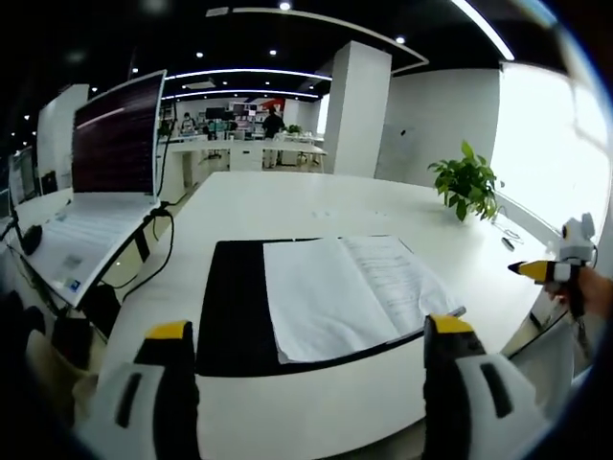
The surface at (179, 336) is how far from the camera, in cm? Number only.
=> 7.2
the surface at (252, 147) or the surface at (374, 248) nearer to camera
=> surface at (374, 248)
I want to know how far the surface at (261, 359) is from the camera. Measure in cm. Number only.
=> 22.2
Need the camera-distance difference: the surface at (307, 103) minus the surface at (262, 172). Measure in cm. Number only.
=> 496.4
